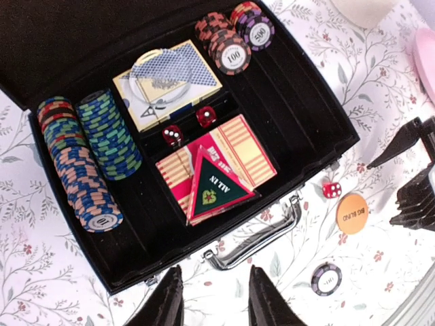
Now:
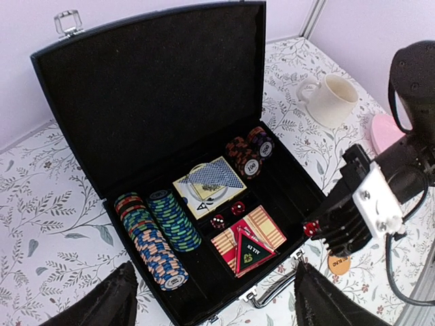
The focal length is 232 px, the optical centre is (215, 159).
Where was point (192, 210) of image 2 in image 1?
[134, 119]
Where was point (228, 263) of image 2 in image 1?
[179, 201]
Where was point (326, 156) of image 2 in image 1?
[352, 61]
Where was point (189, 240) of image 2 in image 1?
[121, 162]
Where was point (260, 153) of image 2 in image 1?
[251, 40]
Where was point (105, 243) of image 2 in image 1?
[37, 166]
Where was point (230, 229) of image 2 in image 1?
[186, 148]
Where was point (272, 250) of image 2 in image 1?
[251, 189]
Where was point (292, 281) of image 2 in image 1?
[279, 238]
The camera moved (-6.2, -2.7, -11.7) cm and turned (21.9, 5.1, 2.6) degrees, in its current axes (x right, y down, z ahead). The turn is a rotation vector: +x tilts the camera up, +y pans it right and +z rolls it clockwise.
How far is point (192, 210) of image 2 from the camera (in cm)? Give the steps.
In image 1: (134, 119)
Lens distortion: small
Corrected for the turn = (134, 119) rotated by (-21.9, -5.1, -2.6) degrees = (109, 213)
Parallax in x = 109 − 192 = -83 px
Pixels from centre = 109 − 215 = -106 px
Depth = (focal length × move right − pixels from centre × move ahead) ÷ parallax = (232 × (-6.2) − (-106) × (-11.7)) ÷ (-83) = (-1438.4 − 1240.2) ÷ (-83) = -2678.6 ÷ (-83) = 32.3 cm
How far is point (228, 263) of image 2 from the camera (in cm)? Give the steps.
In image 1: (179, 201)
Lens distortion: too large to triangulate
Estimated depth ≈ 28.5 cm
